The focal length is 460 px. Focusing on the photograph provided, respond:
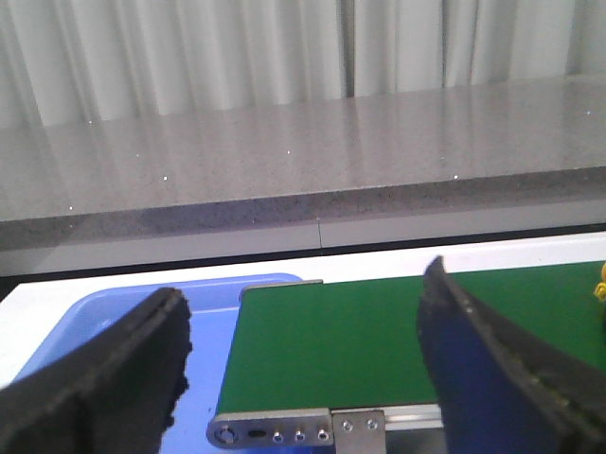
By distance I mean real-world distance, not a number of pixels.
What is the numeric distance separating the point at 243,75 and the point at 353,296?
847mm

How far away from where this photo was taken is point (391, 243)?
0.623 meters

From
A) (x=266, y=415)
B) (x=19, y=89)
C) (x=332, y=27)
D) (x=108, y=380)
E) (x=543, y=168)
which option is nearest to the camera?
(x=108, y=380)

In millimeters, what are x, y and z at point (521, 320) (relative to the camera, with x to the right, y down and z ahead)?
(171, 90, 367)

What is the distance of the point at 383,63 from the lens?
1147 mm

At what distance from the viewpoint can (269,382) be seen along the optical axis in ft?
1.088

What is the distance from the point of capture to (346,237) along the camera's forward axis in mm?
619

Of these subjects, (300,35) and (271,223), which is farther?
(300,35)

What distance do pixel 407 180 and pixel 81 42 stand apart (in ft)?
2.843

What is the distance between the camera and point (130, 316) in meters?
0.097

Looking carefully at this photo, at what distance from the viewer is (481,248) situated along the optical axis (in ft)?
2.006

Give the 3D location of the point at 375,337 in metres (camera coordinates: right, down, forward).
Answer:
(0.056, 0.103, 0.364)

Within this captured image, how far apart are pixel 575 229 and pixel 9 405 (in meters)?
0.678

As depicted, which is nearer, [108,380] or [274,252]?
[108,380]

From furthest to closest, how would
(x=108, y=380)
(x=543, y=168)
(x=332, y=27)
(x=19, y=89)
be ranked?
(x=19, y=89)
(x=332, y=27)
(x=543, y=168)
(x=108, y=380)

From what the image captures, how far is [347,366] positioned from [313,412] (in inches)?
1.83

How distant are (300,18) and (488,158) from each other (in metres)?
0.626

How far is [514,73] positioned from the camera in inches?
45.78

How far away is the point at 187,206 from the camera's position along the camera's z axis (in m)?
0.592

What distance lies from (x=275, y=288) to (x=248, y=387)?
0.122 m

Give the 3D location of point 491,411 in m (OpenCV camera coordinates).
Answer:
(0.034, 0.037, 0.084)

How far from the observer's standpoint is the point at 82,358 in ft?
0.262

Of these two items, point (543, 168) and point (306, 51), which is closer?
point (543, 168)
